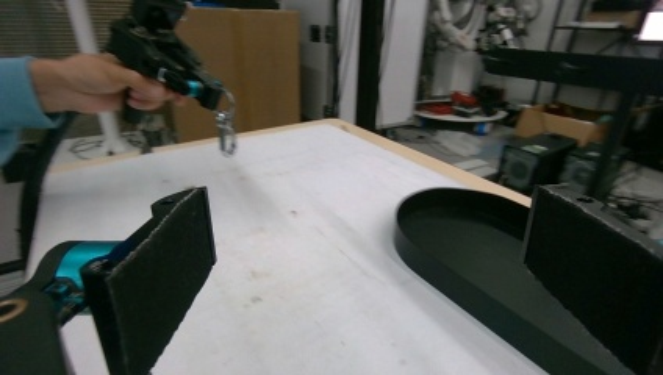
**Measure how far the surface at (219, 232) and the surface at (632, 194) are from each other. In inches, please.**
89.8 inches.

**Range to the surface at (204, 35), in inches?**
73.2 inches.

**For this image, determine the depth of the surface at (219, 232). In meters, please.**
0.378 meters.

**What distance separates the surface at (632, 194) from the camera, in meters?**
1.831 meters.

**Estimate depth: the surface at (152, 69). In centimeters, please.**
34.3 centimeters.

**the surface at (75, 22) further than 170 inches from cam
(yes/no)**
No.

